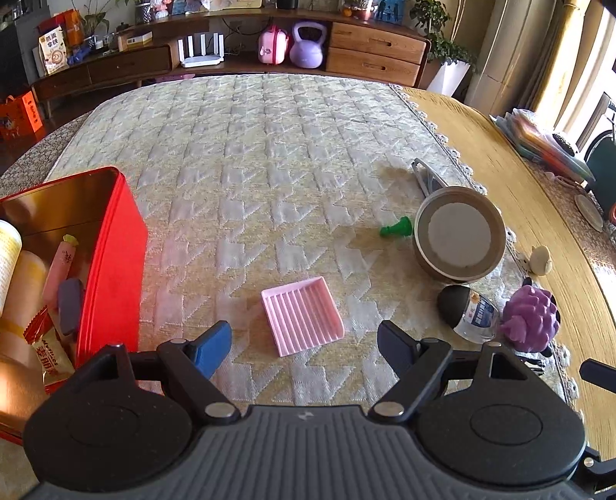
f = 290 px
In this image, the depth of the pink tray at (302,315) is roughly 18.0 centimetres.
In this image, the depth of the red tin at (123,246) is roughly 15.8 centimetres.
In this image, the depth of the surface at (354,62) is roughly 123.5 centimetres.
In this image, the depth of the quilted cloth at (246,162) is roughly 26.9 centimetres.
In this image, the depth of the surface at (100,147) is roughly 27.7 centimetres.
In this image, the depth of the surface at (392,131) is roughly 33.6 centimetres.
